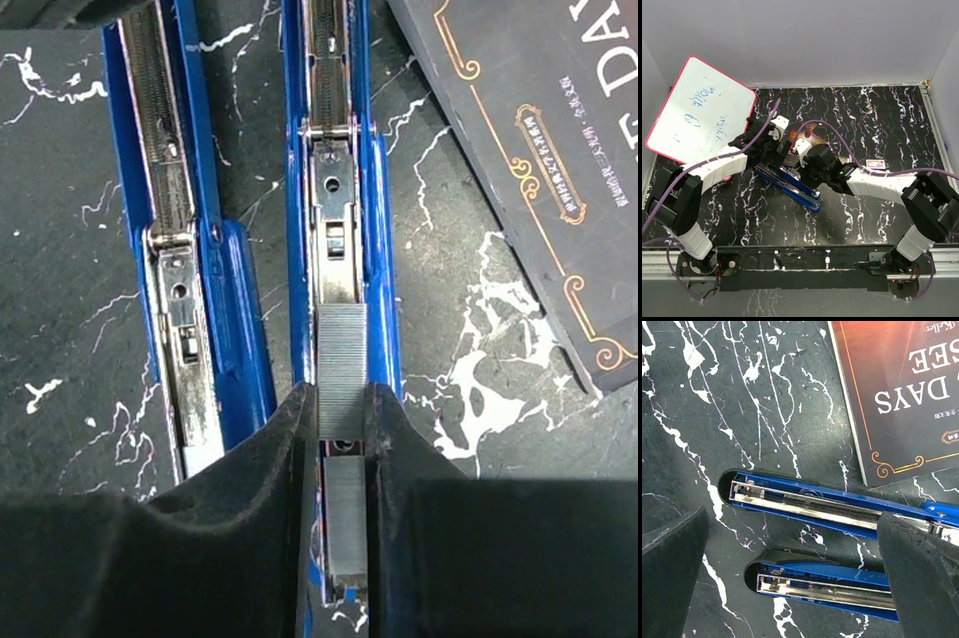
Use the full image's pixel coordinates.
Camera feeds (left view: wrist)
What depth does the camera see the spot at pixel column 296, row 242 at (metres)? 0.170 metres
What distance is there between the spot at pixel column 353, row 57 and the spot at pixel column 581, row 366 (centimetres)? 11.5 centimetres
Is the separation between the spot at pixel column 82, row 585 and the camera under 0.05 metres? yes
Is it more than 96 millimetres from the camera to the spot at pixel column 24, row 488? yes
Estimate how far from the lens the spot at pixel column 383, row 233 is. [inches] 6.9 inches
